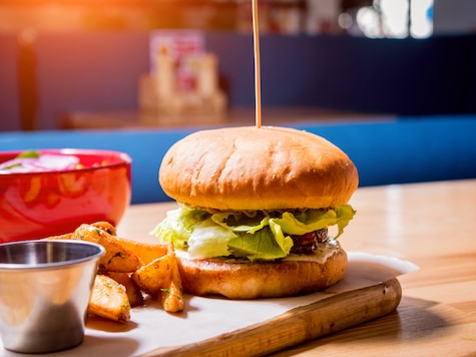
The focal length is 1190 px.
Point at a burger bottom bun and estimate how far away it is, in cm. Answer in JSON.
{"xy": [261, 276], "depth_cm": 67.5}
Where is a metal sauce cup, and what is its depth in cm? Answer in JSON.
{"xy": [39, 291], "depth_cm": 57.4}
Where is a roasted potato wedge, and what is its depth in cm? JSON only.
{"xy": [110, 246], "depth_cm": 66.9}
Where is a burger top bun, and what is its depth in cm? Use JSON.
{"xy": [258, 170], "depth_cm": 68.6}
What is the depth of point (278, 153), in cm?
69.6
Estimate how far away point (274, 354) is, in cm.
62.1
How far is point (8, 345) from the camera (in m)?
0.589
